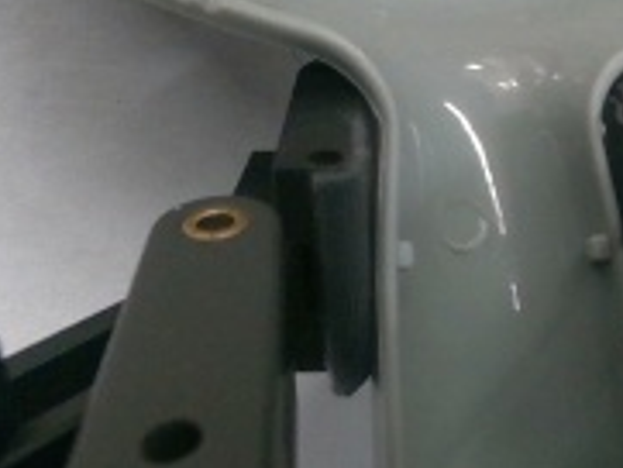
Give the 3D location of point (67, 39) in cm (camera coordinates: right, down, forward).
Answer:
(-4.2, -3.4, 13.6)

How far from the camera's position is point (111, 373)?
60 millimetres

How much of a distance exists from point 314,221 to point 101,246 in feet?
0.200

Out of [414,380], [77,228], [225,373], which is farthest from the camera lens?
[77,228]

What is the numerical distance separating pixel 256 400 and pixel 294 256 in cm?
2.4

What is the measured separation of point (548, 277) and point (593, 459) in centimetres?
2.0

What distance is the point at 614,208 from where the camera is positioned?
0.083 metres

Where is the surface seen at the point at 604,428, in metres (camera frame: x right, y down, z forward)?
(0.031, 0.021, 0.077)

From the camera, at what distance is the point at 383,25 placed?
0.343 feet

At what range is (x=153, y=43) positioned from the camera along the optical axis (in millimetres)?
138

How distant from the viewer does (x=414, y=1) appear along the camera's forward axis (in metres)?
0.112

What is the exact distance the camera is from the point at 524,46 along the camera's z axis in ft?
0.316

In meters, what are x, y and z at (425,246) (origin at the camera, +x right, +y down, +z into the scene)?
(0.013, 0.001, 0.086)

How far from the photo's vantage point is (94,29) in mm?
138

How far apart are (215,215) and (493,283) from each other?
3.2cm

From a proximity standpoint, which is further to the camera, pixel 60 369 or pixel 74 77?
pixel 74 77

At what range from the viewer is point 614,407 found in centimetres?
7.7

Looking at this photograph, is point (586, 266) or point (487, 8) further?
point (487, 8)

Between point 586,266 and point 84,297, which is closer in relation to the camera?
point 586,266

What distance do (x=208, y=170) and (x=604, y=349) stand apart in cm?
7.7

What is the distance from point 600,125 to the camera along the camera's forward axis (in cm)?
8.5

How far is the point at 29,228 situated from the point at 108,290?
1.6cm

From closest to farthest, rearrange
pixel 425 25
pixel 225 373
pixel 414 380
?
pixel 225 373 < pixel 414 380 < pixel 425 25
